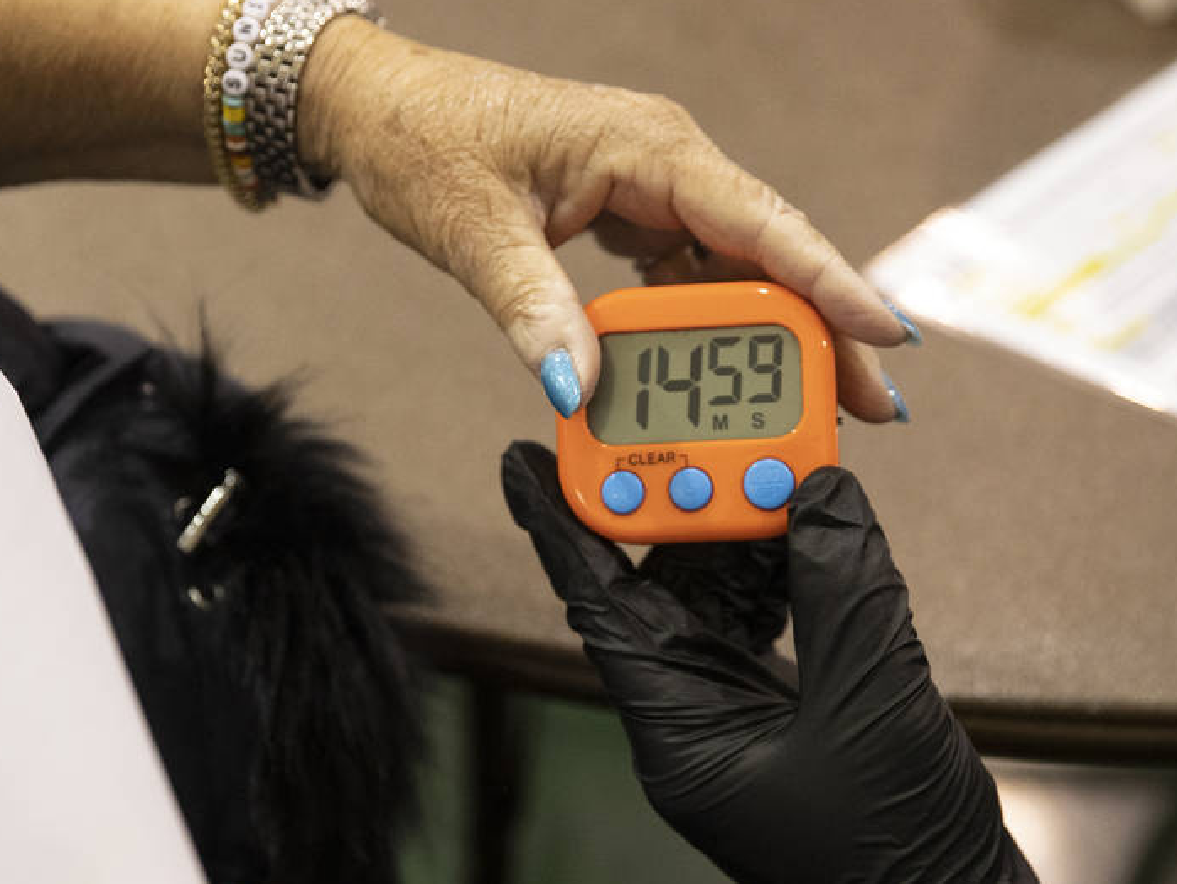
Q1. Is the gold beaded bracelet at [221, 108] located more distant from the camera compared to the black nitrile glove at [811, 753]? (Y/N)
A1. Y.

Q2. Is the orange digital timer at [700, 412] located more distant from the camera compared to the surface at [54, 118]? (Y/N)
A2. N.

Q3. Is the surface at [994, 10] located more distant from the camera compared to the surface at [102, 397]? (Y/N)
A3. Y.

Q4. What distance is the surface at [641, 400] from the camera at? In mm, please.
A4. 645 millimetres.

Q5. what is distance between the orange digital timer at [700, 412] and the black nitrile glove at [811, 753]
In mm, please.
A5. 104 millimetres.

